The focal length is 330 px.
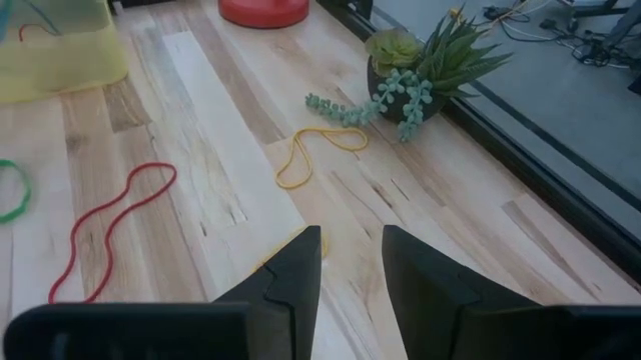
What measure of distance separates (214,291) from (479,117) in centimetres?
33.1

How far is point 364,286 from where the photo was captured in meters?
0.259

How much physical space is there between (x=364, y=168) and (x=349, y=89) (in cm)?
13.3

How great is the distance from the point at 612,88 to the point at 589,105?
0.306 meters

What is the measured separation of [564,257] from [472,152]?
135 millimetres

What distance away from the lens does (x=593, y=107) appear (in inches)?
74.27

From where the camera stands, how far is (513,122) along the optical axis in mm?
1755

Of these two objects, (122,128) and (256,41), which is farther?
(256,41)

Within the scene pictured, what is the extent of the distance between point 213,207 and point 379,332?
17.4cm

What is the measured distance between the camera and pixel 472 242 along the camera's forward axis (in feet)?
0.956

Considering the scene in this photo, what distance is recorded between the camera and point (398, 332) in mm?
239

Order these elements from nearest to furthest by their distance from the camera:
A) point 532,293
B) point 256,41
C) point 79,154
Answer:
point 532,293 → point 79,154 → point 256,41

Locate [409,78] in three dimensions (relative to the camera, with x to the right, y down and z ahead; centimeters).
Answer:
(8.7, -10.5, 32.8)

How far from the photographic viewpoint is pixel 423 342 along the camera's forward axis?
75 mm

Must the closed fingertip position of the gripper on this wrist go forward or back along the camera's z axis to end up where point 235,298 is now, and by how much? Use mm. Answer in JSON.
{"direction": "back", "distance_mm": 49}

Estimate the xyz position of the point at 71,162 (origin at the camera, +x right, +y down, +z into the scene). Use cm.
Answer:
(-24.4, -1.9, 31.4)

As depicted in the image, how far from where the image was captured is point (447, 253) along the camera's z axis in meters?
0.283

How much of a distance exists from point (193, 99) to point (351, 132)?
0.625 feet

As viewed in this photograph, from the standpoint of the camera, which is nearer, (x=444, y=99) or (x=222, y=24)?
(x=444, y=99)

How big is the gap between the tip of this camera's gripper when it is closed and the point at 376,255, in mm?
177

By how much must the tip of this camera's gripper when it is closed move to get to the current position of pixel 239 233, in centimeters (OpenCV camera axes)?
(-8.1, 2.6, 17.1)

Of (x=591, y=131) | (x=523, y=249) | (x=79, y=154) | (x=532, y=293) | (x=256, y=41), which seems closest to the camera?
(x=532, y=293)

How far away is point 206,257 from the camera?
264 millimetres

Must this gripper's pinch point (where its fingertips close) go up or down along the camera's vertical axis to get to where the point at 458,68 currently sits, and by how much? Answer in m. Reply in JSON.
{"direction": "up", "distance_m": 0.129}

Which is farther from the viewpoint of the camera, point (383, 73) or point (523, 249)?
point (383, 73)

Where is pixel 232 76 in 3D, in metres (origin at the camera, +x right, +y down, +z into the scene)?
(-0.116, -0.136, 0.420)

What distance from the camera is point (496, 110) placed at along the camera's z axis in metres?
1.815
